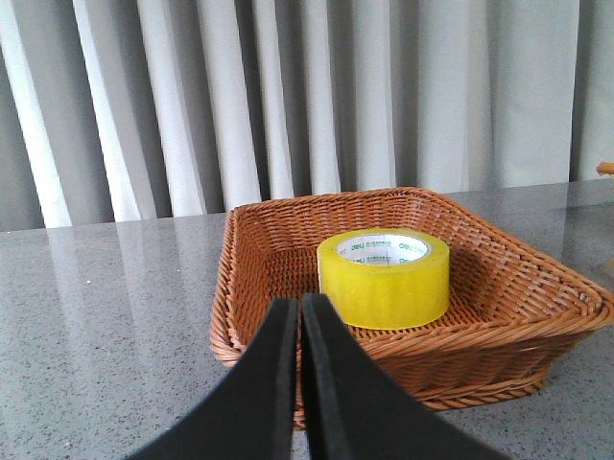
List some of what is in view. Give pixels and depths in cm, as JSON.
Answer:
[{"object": "basket", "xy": [566, 288], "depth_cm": 31.3}, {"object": "tape", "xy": [384, 278], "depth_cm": 35.3}]

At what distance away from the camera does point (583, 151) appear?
79.9cm

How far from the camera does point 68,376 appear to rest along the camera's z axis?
358mm

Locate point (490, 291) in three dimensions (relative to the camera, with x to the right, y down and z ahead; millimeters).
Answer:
(149, 67, 384)

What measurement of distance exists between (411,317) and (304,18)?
0.518 meters

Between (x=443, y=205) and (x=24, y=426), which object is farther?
(x=443, y=205)

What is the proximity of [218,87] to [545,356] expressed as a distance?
600 millimetres

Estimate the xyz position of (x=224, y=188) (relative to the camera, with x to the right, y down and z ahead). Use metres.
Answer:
(-0.140, -0.035, 0.796)

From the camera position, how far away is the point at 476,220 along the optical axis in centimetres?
44.3

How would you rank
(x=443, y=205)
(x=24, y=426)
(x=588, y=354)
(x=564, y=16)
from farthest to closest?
1. (x=564, y=16)
2. (x=443, y=205)
3. (x=588, y=354)
4. (x=24, y=426)

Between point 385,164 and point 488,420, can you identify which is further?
point 385,164

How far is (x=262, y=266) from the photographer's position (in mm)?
493

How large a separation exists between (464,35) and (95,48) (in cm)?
54.6

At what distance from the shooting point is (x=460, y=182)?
0.797m

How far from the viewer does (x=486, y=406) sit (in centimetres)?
29.4

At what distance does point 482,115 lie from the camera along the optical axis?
768 mm

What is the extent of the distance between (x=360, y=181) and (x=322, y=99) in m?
0.156

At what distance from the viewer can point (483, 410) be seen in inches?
11.44
